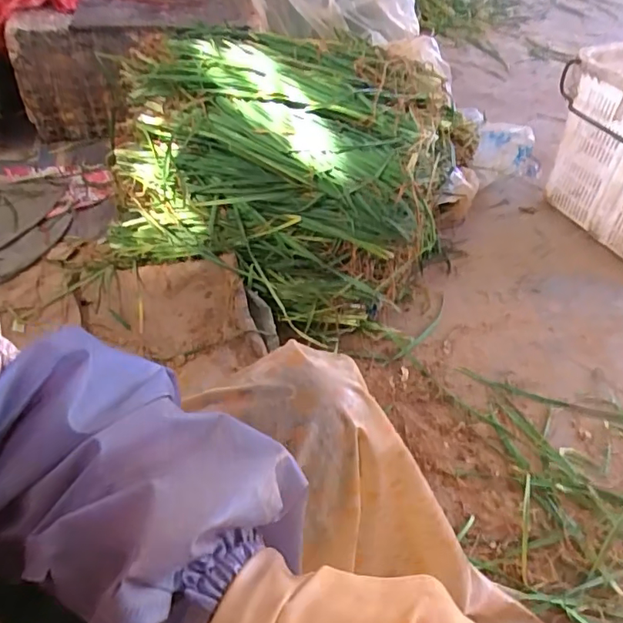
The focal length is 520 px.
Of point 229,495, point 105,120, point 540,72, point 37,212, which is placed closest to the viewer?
point 229,495

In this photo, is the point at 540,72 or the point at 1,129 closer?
the point at 1,129

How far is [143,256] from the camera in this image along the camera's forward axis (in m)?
0.945

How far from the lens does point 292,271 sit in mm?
933

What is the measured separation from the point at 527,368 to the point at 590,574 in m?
0.364

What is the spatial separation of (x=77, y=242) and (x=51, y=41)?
20.30 inches

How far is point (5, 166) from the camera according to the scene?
133.8 centimetres

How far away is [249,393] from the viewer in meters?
0.365

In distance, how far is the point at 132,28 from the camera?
4.112 feet

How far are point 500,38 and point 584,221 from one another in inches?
59.32

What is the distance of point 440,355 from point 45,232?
33.55 inches

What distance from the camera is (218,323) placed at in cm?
89.4

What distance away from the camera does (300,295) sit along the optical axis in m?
0.912

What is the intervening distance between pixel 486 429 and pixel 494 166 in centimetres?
83.7

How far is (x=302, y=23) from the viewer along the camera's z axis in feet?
4.625

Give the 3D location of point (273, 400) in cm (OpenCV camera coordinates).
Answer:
(-2.6, 6.1, 35.9)

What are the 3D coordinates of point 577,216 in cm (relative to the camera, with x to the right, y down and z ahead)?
(64.7, -23.1, 125.7)

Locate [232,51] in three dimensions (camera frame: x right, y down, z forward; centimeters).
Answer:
(-13.4, -44.2, 88.7)

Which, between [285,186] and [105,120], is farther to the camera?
[105,120]

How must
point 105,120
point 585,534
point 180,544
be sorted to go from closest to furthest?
point 180,544 < point 585,534 < point 105,120

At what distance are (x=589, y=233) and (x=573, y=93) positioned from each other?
1.061 ft

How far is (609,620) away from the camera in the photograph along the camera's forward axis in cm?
65.0

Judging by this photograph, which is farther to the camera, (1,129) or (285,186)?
(1,129)
